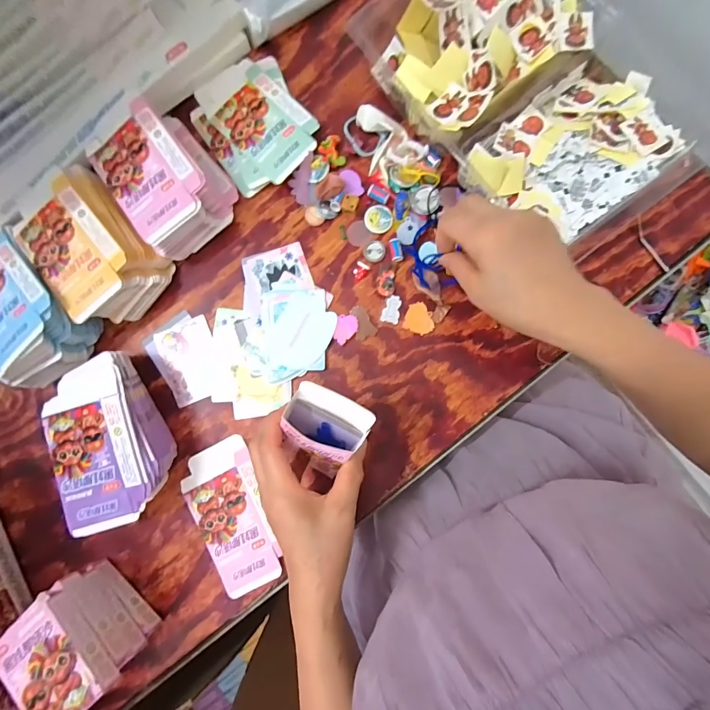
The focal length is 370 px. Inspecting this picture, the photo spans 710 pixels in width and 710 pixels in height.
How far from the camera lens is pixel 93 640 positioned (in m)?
0.32

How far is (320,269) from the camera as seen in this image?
0.41 m

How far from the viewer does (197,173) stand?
0.37 metres

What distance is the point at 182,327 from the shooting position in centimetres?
41.5

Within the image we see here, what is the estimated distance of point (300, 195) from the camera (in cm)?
41.6

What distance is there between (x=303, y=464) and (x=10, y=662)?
0.929 ft

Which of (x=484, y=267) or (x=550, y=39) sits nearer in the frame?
(x=484, y=267)

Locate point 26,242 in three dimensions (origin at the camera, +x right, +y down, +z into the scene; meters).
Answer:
(-0.340, -0.117, 0.382)

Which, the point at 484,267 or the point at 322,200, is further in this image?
the point at 322,200

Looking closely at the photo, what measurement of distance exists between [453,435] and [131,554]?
1.216 ft

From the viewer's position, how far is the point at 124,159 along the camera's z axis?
0.38 m

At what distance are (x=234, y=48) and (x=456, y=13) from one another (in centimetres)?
25.1

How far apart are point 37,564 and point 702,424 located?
0.65 m

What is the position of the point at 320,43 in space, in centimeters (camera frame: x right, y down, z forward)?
(-4.0, -36.2, 43.0)

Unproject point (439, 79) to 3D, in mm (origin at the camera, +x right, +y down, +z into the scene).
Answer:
(86, -279, 374)

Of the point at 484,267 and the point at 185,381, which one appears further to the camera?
the point at 185,381

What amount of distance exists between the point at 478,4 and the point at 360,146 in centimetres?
16.2

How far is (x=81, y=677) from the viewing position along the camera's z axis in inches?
11.94

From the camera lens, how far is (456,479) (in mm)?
375

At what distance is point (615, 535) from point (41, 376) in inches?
20.34

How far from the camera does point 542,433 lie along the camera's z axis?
0.38 meters
